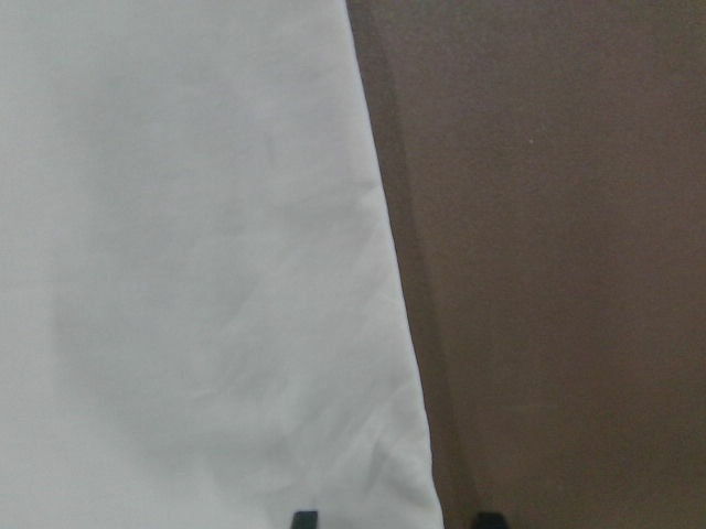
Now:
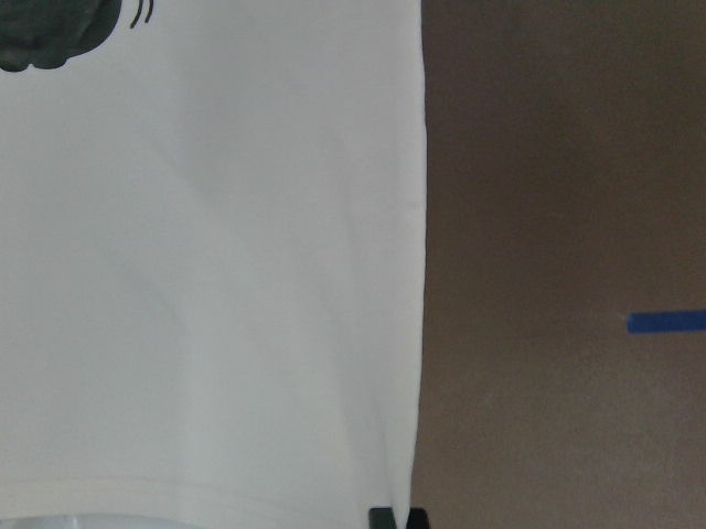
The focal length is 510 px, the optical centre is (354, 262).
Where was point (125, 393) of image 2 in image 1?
out of view
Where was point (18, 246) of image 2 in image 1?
out of view
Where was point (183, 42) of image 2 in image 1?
out of view
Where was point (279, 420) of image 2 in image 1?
out of view
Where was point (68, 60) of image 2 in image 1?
out of view
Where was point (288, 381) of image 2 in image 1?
out of view
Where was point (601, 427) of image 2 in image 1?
out of view
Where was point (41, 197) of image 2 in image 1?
out of view
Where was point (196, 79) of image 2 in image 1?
out of view
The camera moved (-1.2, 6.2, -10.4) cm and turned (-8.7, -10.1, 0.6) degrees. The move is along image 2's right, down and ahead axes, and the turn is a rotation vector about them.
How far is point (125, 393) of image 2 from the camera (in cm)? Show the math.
In image 1: out of view, so can't triangulate
Estimated depth ≈ 26.0 cm
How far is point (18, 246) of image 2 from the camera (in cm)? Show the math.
In image 1: out of view, so can't triangulate
Estimated depth ≈ 26.4 cm
